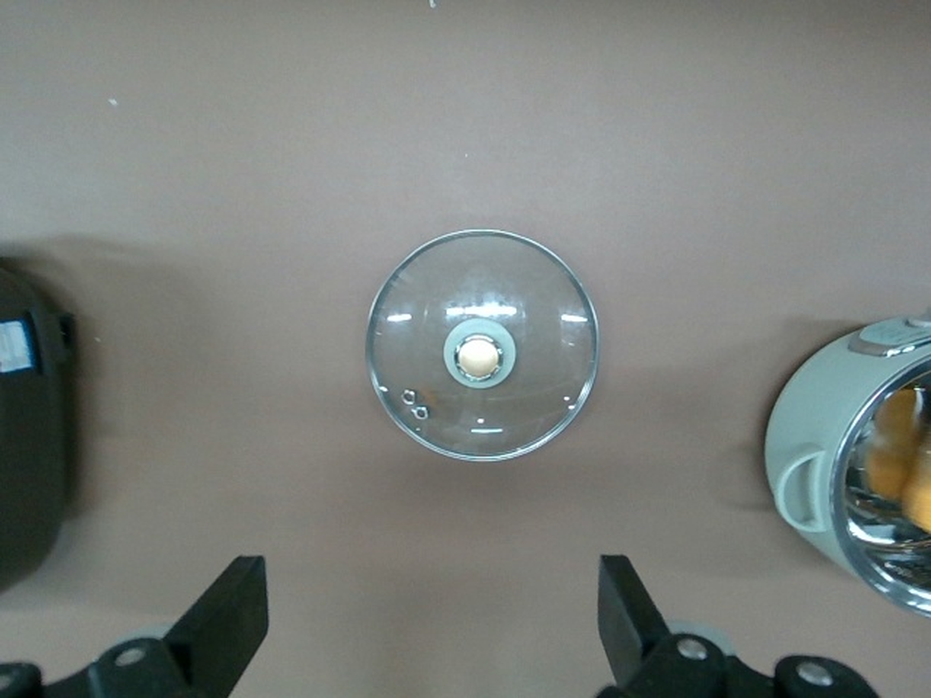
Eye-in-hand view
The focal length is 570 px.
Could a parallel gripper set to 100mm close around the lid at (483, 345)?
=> no
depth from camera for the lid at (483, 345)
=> Roughly 22.0in.
